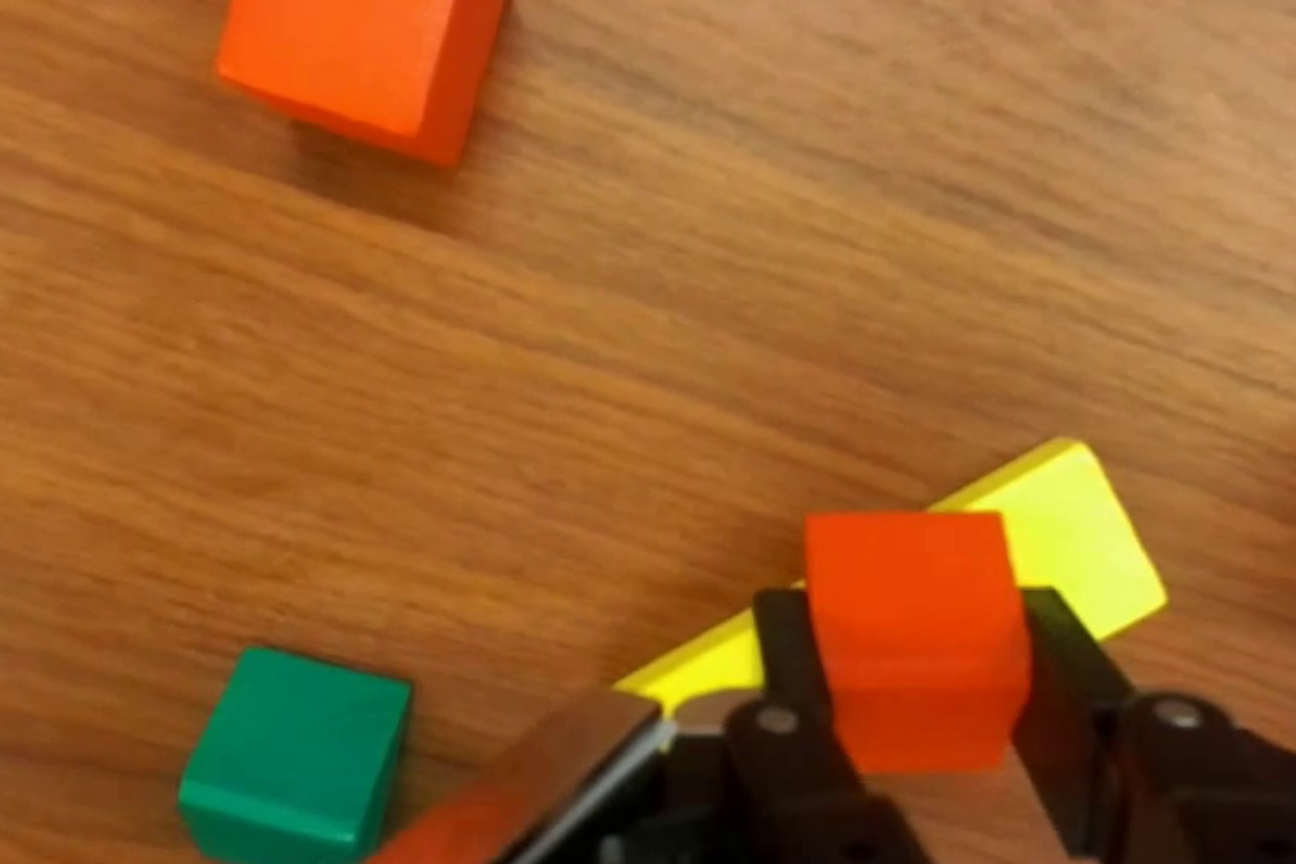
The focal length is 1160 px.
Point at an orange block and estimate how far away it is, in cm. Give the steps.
Location: (920, 624)
Edges: (915, 513), (923, 769)
Span in the image = sqrt((923 - 915)^2 + (769 - 513)^2) = 256 px
Physical span: about 3.8 cm
Depth = focal length * physical span / span in the image = 1160 * 3.8 / 256 = 17.2 cm
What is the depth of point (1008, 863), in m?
0.214
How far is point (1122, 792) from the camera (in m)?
0.127
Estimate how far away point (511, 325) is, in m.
0.198
